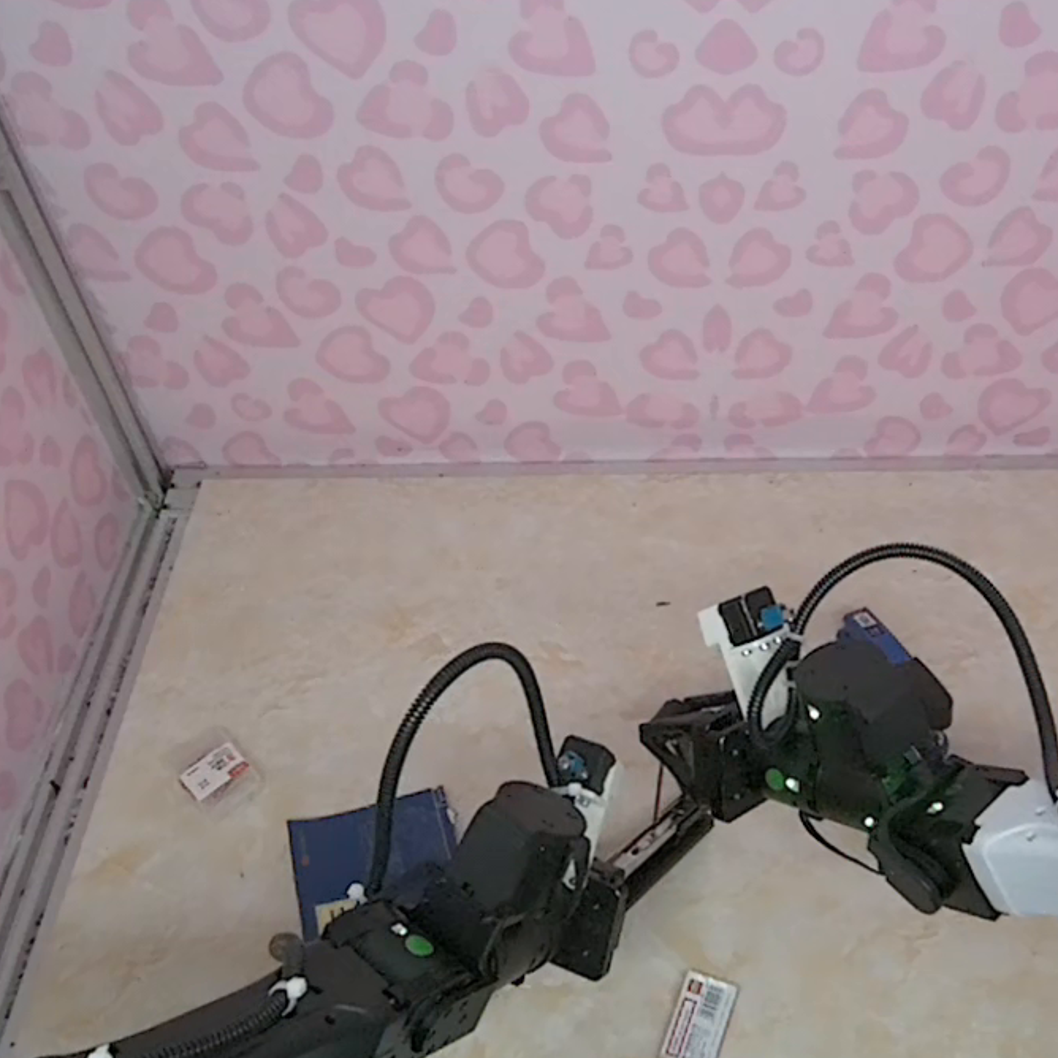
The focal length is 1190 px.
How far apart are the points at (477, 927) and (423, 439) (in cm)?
68.7
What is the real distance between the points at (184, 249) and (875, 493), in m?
0.697
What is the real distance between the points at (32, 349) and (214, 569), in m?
0.255
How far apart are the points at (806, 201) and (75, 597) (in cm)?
77.5
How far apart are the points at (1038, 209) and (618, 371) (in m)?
0.412
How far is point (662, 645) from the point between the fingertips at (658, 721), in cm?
22.2
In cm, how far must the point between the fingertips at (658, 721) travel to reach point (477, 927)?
25.4
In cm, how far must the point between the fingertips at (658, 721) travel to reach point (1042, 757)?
29.9
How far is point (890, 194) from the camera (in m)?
1.035
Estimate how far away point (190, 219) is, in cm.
103.5
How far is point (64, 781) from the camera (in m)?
1.040
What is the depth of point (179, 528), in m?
1.199
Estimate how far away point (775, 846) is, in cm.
96.7
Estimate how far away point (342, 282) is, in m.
1.090
